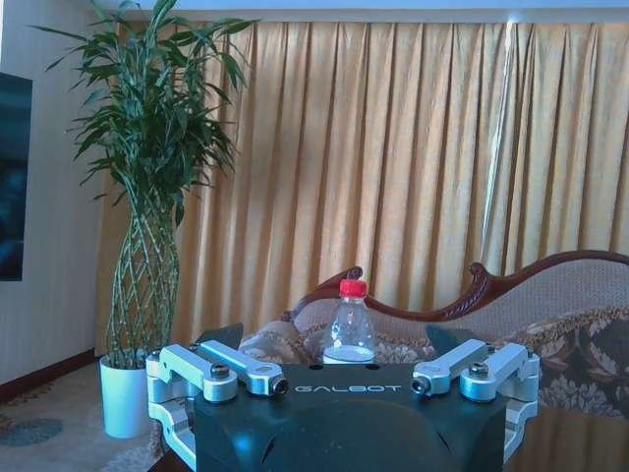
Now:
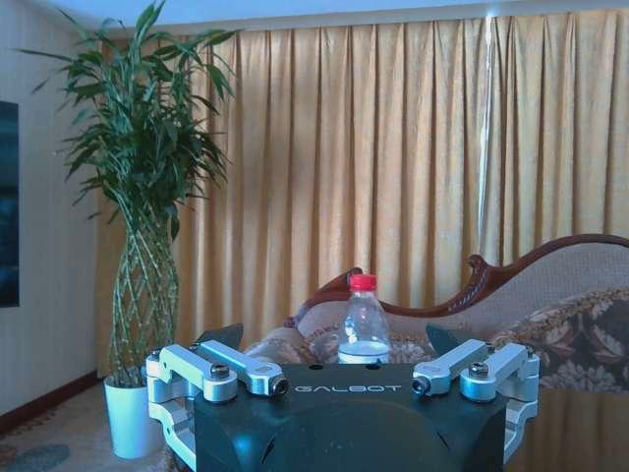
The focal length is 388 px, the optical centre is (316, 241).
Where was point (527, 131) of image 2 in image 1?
[539, 141]
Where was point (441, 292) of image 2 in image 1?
[441, 297]
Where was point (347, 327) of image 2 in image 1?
[333, 331]
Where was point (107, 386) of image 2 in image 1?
[102, 366]
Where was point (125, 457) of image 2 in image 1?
[115, 436]
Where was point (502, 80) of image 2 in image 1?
[518, 87]
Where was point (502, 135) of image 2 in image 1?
[514, 143]
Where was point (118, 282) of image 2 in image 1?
[119, 264]
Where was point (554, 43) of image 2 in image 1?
[575, 54]
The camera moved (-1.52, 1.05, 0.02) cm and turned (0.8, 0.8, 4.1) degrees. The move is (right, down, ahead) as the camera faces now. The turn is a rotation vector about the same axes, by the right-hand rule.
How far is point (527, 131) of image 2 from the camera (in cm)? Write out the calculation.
Match in image 1: (539, 141)
Lens distortion: small
With the camera's turn undone = (539, 141) rotated by (-0.8, -0.8, -4.1) degrees = (524, 132)
Parallax in x = 524 − 527 = -3 px, too small to triangulate
Depth ≈ 228.6 cm
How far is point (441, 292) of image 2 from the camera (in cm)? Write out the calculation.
Match in image 1: (441, 297)
Lens distortion: small
With the camera's turn undone = (441, 297) rotated by (-0.8, -0.8, -4.1) degrees = (439, 293)
Parallax in x = 439 − 441 = -2 px, too small to triangulate
Depth ≈ 234.0 cm
